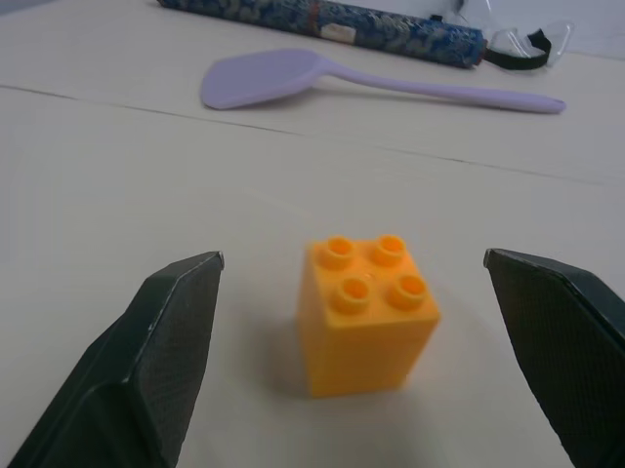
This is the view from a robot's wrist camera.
[request] distance from pixel <374, 428> to pixel <539, 54>? Give it in centimetres.
[reply] 53.8
[request] distance from pixel <278, 449> to pixel <376, 270>? Give it in centimetres.
[reply] 5.4
[request] distance from pixel <348, 280> to pixel <205, 261>? Give it in centimetres.
[reply] 3.7
[request] What is the distance between the camera and pixel <205, 261>? Give it in centimetres.
[reply] 8.8
[request] Tell me the distance from the camera to pixel <293, 369>. Give it in centimetres.
[reply] 11.9
[request] How far is pixel <374, 428> from me, looking through this camera? Give it in centimetres.
[reply] 10.9
[request] Of pixel <376, 270> and pixel <539, 54>, which has the smaller depth?
[reply] pixel <376, 270>
[request] What's the z-distance of pixel <278, 449> from the camera? Give it in centimetres.
[reply] 9.8
